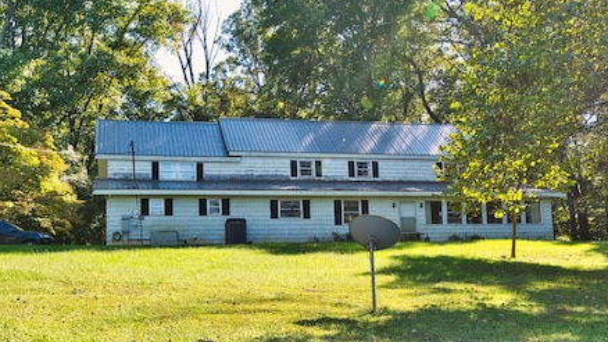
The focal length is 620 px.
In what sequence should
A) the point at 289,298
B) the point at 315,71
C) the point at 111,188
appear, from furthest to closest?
the point at 315,71
the point at 111,188
the point at 289,298

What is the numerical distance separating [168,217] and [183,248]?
5251 millimetres

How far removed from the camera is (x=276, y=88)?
49.2 m

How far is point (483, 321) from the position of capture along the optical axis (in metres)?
10.6

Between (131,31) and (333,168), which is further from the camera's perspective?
(131,31)

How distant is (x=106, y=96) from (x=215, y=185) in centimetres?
1460

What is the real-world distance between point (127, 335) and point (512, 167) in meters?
10.8

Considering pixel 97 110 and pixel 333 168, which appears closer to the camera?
pixel 333 168

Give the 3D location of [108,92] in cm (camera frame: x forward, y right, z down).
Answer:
(3931, -1245, -500)

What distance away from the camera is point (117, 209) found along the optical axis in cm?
2791

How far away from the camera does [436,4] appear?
131 ft

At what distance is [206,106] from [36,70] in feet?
43.6

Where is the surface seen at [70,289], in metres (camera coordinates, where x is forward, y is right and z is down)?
(13.12, -4.99, 2.53)

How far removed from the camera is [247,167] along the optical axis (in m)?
31.6

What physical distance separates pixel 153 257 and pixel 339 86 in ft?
83.4

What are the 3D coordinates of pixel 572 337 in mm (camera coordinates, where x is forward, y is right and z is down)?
(9175, 3925, 2427)

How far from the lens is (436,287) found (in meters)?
15.2

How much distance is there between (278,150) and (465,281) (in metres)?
17.1

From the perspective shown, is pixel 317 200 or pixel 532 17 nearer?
pixel 532 17

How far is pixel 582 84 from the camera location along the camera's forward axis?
1380cm

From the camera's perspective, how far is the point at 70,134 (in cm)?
4103

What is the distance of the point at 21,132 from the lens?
28842 millimetres

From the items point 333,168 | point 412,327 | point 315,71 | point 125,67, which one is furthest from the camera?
point 315,71
